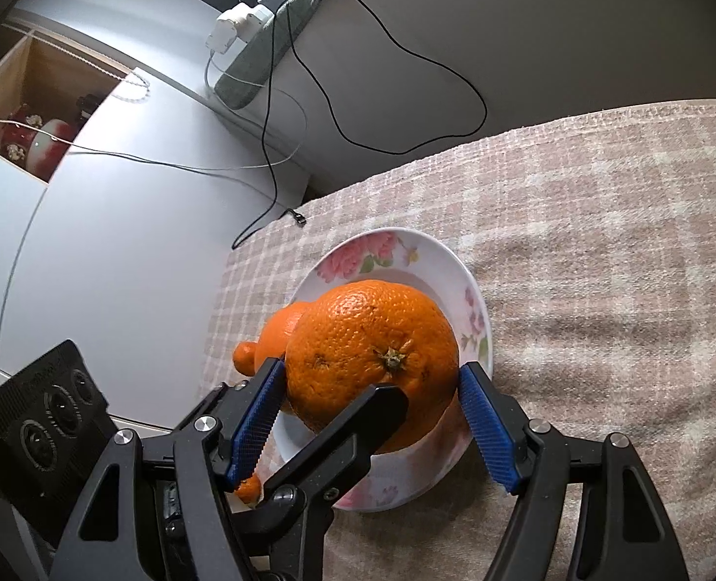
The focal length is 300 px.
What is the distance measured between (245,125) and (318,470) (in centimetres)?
66.2

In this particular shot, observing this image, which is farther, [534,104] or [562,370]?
[534,104]

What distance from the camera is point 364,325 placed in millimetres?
103

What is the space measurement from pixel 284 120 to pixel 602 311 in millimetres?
600

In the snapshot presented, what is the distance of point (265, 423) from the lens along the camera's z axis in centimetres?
9.0

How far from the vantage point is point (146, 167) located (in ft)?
1.374

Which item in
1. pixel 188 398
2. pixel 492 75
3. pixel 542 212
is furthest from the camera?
pixel 188 398

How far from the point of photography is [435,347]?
10.6cm

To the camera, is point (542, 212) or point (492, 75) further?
point (492, 75)

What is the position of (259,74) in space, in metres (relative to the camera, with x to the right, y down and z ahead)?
(-0.177, -0.379, 0.412)

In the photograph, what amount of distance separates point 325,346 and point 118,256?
1.601 ft

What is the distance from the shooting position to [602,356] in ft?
0.349

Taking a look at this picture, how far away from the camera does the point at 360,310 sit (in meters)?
0.106

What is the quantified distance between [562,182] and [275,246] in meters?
0.329

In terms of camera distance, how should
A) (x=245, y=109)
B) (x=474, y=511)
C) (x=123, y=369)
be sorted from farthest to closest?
1. (x=245, y=109)
2. (x=123, y=369)
3. (x=474, y=511)

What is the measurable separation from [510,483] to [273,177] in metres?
0.678

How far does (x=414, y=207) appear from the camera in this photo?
232 millimetres

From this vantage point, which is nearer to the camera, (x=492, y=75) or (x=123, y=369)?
(x=492, y=75)

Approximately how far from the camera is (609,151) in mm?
125

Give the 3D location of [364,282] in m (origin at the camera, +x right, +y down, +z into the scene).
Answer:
(0.002, -0.003, 0.120)

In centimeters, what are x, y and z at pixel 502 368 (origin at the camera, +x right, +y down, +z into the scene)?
(7.5, 4.1, 14.2)

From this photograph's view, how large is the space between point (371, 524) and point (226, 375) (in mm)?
277

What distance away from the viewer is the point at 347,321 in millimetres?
104
